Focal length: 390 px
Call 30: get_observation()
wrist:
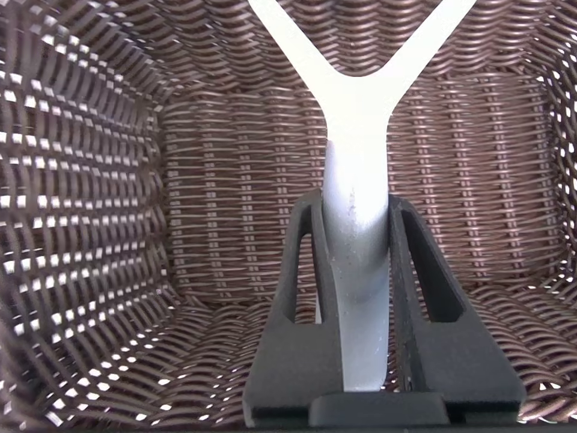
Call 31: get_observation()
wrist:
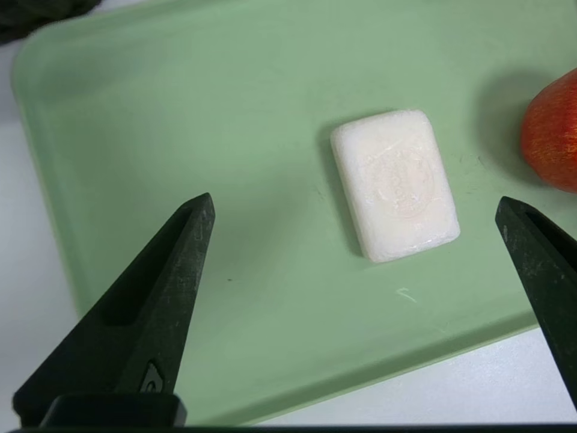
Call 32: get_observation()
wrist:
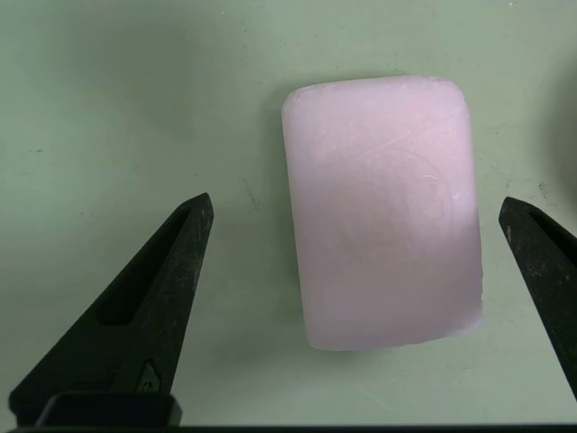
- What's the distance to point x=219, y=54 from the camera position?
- 0.147 m
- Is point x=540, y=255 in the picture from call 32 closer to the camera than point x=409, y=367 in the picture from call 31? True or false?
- true
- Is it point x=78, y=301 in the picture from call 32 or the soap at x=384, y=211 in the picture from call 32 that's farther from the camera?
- point x=78, y=301 in the picture from call 32
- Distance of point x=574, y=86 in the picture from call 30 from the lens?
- 0.203 m
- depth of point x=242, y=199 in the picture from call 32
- 0.149 m
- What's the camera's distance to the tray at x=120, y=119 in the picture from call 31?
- 0.259 m
